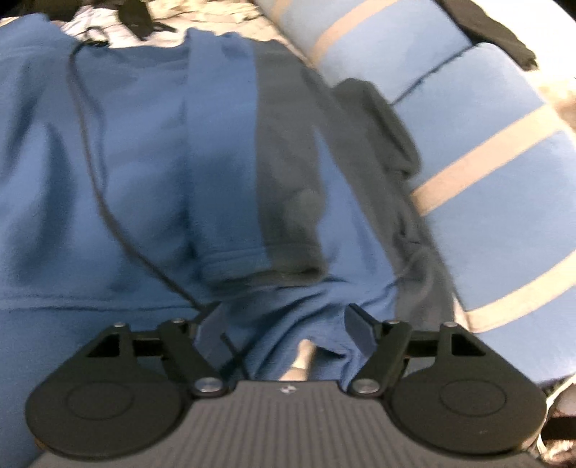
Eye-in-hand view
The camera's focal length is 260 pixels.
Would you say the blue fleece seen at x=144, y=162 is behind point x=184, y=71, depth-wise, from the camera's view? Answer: Nope
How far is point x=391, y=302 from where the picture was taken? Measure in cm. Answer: 30.4 cm
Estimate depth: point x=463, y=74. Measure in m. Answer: 0.317 m
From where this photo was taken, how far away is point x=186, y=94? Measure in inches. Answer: 11.4 in
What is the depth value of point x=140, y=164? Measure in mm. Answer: 240 mm
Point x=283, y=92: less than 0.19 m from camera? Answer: Nope
